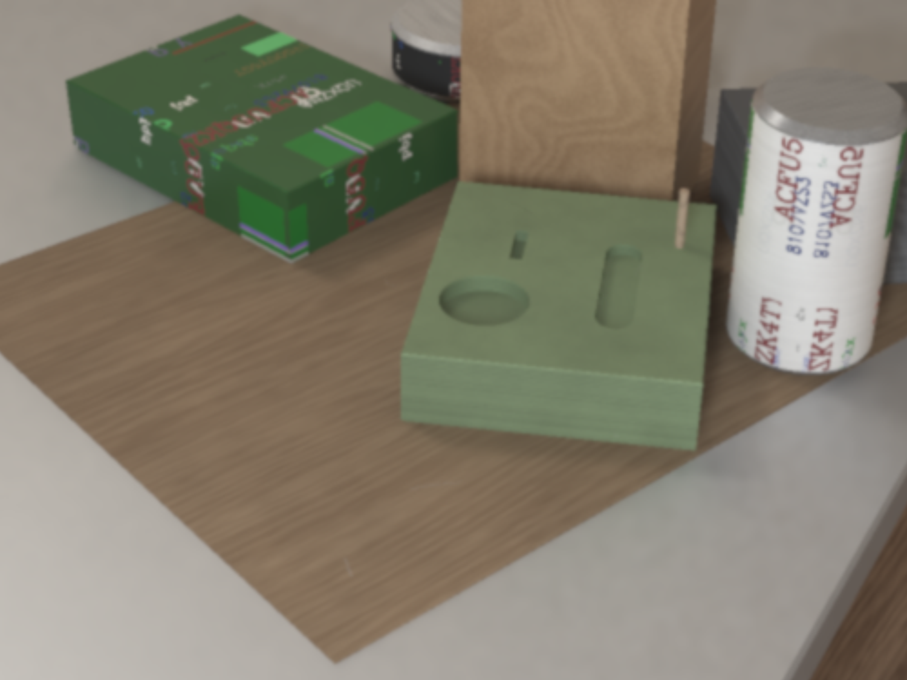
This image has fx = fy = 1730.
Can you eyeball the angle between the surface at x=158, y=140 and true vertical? Approx. 1 deg
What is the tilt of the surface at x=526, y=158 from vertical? Approx. 0 deg
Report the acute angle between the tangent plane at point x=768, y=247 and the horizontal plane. Approx. 90 deg
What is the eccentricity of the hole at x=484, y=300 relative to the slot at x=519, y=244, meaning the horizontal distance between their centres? Approx. 1.9 inches
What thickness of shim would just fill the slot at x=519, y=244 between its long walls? Approx. 0.2 inches
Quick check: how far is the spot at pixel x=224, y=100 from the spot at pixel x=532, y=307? Approx. 9.1 inches
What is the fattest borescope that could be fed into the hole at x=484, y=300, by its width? Approx. 1.5 inches
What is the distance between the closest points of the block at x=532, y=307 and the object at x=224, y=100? Approx. 1.7 inches
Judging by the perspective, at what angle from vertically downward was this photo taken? Approx. 55 deg
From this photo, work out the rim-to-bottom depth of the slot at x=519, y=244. Approx. 0.2 inches
